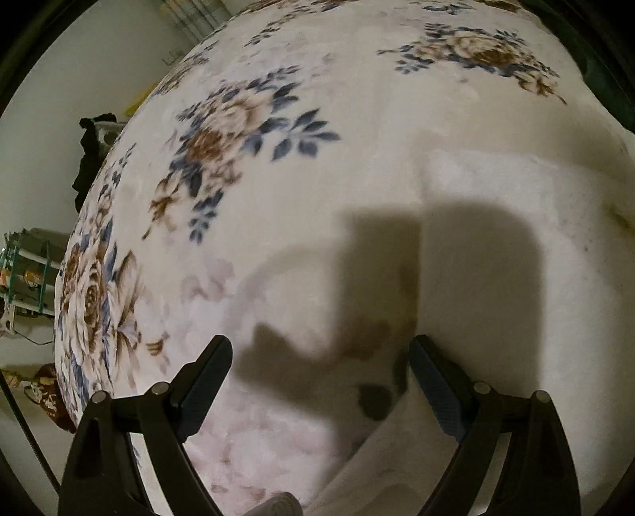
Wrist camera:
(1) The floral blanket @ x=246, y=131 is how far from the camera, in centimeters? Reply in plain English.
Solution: The camera's distance to the floral blanket @ x=246, y=131 comes out to 17.8 cm.
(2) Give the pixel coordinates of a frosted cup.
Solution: This photo doesn't show any frosted cup.
